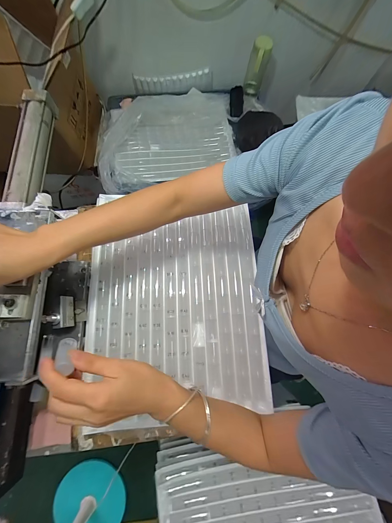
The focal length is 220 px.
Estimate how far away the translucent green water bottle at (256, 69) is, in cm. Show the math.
Edge pixels: (265, 35), (250, 95)
Real size ≈ 22.8 cm
Apparent size = √((265 - 250)² + (95 - 35)²) = 62 px
Depth = focal length × real size / apparent size = 220 × 22.8 / 62 = 80.9 cm
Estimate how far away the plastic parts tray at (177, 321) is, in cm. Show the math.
Edge pixels: (243, 204), (245, 407)
Real size ≈ 40.7 cm
Apparent size = √((245 - 243)² + (407 - 204)²) = 203 px
Depth = focal length × real size / apparent size = 220 × 40.7 / 203 = 44.1 cm
